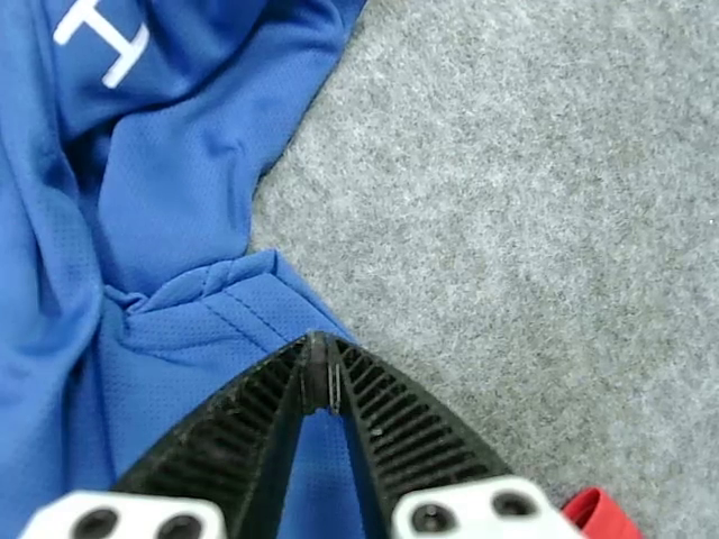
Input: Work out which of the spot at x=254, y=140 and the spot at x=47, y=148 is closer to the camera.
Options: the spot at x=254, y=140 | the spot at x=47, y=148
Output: the spot at x=47, y=148
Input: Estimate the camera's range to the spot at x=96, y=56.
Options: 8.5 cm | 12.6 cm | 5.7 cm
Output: 12.6 cm
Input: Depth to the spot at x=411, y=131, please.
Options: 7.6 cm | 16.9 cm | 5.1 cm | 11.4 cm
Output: 16.9 cm
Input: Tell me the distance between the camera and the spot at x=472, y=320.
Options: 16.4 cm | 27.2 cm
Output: 16.4 cm
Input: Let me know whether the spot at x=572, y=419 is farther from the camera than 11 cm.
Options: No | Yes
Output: Yes
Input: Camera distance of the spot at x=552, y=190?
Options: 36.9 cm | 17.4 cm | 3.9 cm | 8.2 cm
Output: 17.4 cm
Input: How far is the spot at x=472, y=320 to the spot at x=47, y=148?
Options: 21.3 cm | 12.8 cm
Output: 12.8 cm
